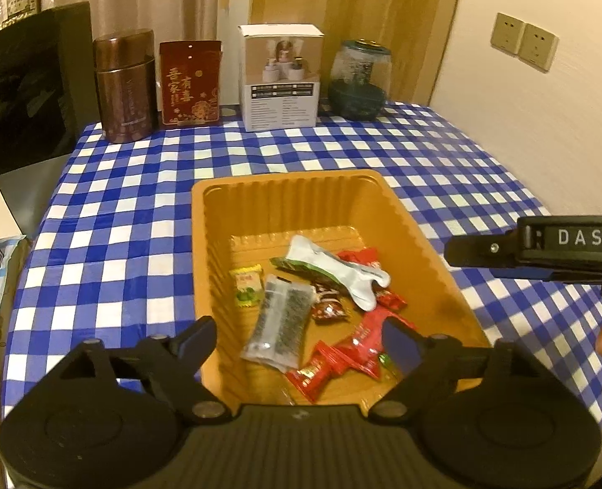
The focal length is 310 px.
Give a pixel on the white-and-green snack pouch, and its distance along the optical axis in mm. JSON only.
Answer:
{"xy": [337, 270], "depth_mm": 289}

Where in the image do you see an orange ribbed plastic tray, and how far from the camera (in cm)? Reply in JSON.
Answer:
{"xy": [292, 182], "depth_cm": 33.2}

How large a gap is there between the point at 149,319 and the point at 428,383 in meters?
0.262

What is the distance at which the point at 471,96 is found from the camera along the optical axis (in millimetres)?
614

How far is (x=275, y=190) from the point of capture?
331mm

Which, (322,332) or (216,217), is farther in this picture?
(216,217)

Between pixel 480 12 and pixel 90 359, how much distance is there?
0.871 metres

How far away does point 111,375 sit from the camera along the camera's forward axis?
6.7 cm

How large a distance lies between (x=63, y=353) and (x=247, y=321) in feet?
0.614

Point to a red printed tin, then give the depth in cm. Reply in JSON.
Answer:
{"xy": [190, 89], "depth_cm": 46.6}

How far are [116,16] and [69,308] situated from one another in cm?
136.8

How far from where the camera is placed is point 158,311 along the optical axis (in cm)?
26.8

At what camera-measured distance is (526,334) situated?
0.940 ft

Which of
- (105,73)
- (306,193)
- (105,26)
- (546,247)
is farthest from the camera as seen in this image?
(105,26)

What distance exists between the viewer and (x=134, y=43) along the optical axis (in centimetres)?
37.1

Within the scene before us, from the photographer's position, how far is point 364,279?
0.275m

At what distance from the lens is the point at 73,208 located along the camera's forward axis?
1.124ft

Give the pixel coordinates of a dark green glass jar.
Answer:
(360, 85)

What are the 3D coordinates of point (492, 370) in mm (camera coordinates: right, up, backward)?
(54, -35, -69)

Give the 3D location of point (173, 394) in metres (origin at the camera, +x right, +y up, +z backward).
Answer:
(-0.031, -0.036, -0.064)

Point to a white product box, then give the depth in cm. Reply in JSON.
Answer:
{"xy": [281, 77], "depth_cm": 47.0}

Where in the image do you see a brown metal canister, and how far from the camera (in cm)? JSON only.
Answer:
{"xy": [125, 87], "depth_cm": 40.5}

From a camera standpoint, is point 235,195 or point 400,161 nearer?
point 235,195
